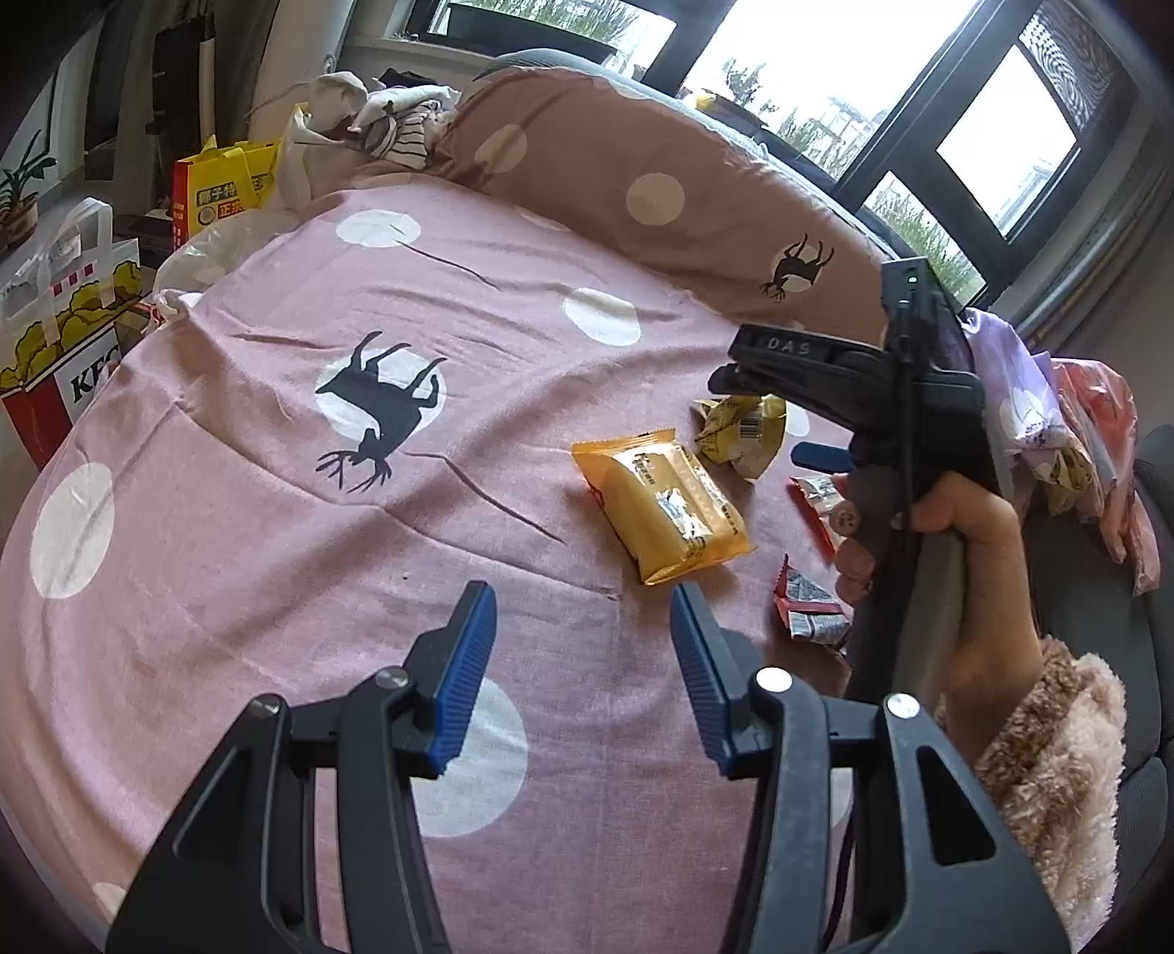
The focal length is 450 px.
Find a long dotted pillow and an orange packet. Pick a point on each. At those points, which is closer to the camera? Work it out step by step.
Long dotted pillow: at (621, 166), depth ≈ 42.4 cm
Orange packet: at (662, 501), depth ≈ 22.1 cm
Comparison: 22.1 < 42.4
Closer to the camera: orange packet
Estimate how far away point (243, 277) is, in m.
0.210
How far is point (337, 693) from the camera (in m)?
0.130
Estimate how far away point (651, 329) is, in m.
0.363
